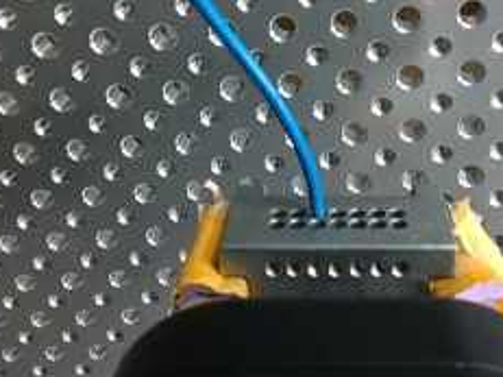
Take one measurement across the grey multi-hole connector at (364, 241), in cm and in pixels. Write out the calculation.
Physical span ≈ 4.3 cm
Edges: (225, 241), (454, 241)
Span in pixels = 454 - 225 = 229 px
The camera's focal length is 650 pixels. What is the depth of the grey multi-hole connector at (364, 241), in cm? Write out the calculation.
Distance from the camera = focal length * physical span / span in pixels = 650 * 4.3 / 229 = 12.2 cm
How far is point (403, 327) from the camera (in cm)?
8.7
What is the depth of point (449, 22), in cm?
20.9
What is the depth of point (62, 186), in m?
0.247
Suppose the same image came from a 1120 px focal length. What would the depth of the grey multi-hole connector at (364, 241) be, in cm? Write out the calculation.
Distance from the camera = focal length * physical span / span in pixels = 1120 * 4.3 / 229 = 21.0 cm
